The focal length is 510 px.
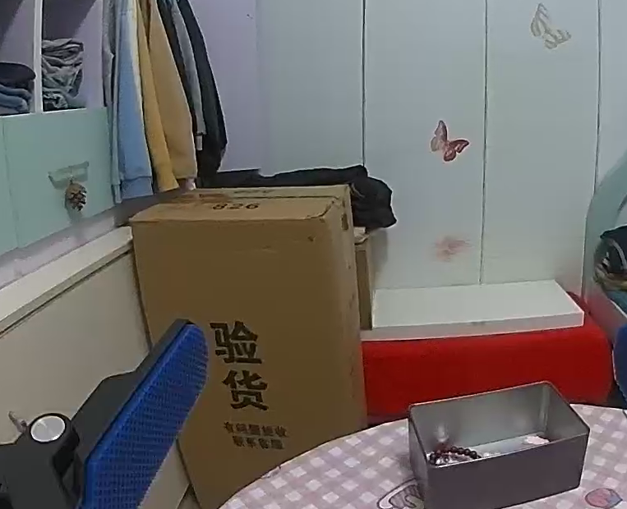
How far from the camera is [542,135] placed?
1528 mm

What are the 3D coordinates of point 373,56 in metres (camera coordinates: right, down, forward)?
(0.181, -0.637, 1.544)

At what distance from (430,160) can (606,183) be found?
0.625 metres

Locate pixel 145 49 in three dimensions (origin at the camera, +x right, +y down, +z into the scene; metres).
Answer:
(-0.435, -0.481, 1.137)

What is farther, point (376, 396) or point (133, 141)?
point (376, 396)

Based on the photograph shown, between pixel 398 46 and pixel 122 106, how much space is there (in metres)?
0.898

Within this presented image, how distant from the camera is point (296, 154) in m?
1.683

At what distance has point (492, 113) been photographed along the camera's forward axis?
1.537 m

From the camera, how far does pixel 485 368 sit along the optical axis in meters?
1.413

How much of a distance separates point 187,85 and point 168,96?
16.5cm

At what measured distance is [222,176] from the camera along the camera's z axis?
162.3 cm

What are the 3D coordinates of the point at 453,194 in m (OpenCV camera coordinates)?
(0.463, -0.199, 1.640)

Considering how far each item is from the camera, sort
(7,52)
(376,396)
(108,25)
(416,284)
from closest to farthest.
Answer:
(7,52), (108,25), (376,396), (416,284)

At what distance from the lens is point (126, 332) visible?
106.3 centimetres

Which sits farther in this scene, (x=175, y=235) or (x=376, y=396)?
(x=376, y=396)

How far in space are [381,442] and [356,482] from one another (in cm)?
6.7

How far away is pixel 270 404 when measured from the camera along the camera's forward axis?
1.122 m

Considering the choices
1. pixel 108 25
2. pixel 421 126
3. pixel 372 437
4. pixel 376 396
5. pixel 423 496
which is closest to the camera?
pixel 423 496

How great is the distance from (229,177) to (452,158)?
733 millimetres

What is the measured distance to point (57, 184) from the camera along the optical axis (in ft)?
3.138

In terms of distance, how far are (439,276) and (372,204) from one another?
44.2 centimetres

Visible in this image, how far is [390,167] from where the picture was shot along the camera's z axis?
1.647 meters

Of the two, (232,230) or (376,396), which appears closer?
(232,230)
